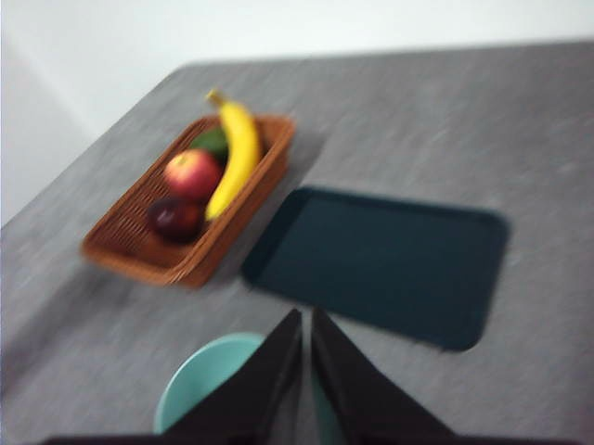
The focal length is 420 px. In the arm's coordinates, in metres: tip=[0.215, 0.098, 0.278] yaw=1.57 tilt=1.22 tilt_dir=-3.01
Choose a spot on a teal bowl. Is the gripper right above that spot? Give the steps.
Teal bowl: at (209, 375)
Spot straight below the gripper: below the picture
Error right in the picture ≈ -0.167 m
Error up in the picture ≈ 0.114 m
Picture right, in the arm's axes = (cos(yaw), sin(yaw)) = (cos(1.57), sin(1.57)) = (0.001, 1.000)
Picture up, in the arm's axes = (-sin(yaw), cos(yaw)) = (-1.000, 0.001)
Move = error right · picture right + error up · picture up = -0.167 · (0.001, 1.000) + 0.114 · (-1.000, 0.001) = (-0.114, -0.167) m
Goal = tip + move = (0.215, 0.098) + (-0.114, -0.167) = (0.101, -0.069) m
Length of the move = √((-0.114)² + (-0.167)²) = 0.202 m
Lined up (within 0.02 m)? 0.202 ≥ 0.02, so no
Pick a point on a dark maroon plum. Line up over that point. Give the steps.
Dark maroon plum: at (174, 218)
Spot straight below the gripper: below the picture
Error right in the picture ≈ -0.233 m
Error up in the picture ≈ 0.313 m
Picture right, in the arm's axes = (cos(yaw), sin(yaw)) = (cos(1.57), sin(1.57)) = (0.001, 1.000)
Picture up, in the arm's axes = (-sin(yaw), cos(yaw)) = (-1.000, 0.001)
Move = error right · picture right + error up · picture up = -0.233 · (0.001, 1.000) + 0.313 · (-1.000, 0.001) = (-0.313, -0.233) m
Goal = tip + move = (0.215, 0.098) + (-0.313, -0.233) = (-0.098, -0.135) m
Length of the move = √((-0.313)² + (-0.233)²) = 0.390 m
Lined up already (within 0.02 m)? 0.390 ≥ 0.02, so no
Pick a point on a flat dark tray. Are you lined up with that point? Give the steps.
Flat dark tray: at (380, 260)
Spot straight below the gripper: below the picture
Error right in the picture ≈ 0.000 m
Error up in the picture ≈ 0.228 m
Picture right, in the arm's axes = (cos(yaw), sin(yaw)) = (cos(1.57), sin(1.57)) = (0.001, 1.000)
Picture up, in the arm's axes = (-sin(yaw), cos(yaw)) = (-1.000, 0.001)
Move = error right · picture right + error up · picture up = 0.000 · (0.001, 1.000) + 0.228 · (-1.000, 0.001) = (-0.228, 0.000) m
Goal = tip + move = (0.215, 0.098) + (-0.228, 0.000) = (-0.013, 0.098) m
Length of the move = √((-0.228)² + 0.000²) = 0.228 m
Lined up (within 0.02 m)? 0.228 ≥ 0.02, so no
